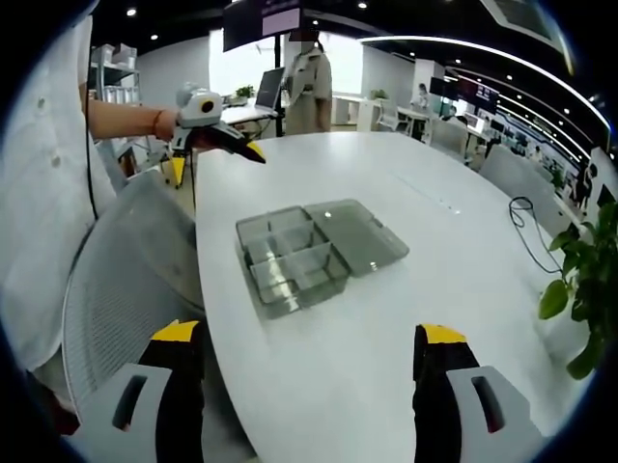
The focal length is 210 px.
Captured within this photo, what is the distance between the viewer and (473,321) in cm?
22.1

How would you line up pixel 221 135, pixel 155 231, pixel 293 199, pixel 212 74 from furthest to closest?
pixel 212 74 > pixel 293 199 > pixel 221 135 > pixel 155 231

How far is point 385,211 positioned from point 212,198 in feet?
1.32

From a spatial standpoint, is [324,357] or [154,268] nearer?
[324,357]

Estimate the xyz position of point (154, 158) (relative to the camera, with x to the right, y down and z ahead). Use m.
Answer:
(-2.693, -1.347, 2.614)

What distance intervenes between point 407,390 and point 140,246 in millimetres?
394

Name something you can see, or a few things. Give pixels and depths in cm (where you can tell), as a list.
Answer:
- office chair [126,261]
- box [294,261]: 26.7 cm

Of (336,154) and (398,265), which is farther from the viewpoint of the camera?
(336,154)

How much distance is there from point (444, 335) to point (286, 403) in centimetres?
17.7

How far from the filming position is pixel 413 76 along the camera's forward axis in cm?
408.7

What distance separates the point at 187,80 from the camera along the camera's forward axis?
2758mm

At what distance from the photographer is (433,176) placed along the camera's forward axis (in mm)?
617

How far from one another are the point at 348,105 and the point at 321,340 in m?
5.09

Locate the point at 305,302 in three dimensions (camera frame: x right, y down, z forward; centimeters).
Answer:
(-0.5, 8.2, 24.4)

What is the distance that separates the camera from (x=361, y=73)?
3947 mm

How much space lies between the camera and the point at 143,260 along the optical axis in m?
0.21

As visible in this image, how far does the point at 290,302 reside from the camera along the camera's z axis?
0.747ft

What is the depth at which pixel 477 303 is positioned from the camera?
9.63 inches
